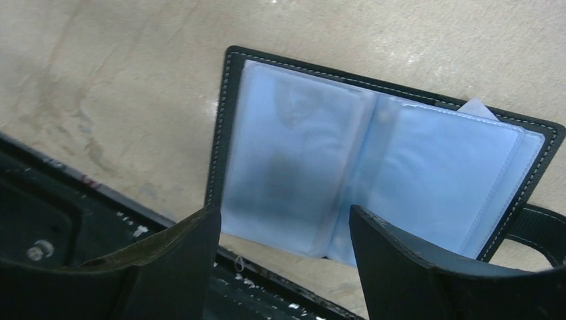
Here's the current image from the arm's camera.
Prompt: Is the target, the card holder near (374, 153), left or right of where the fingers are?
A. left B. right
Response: B

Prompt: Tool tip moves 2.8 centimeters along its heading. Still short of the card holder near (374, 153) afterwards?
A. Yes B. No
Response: B

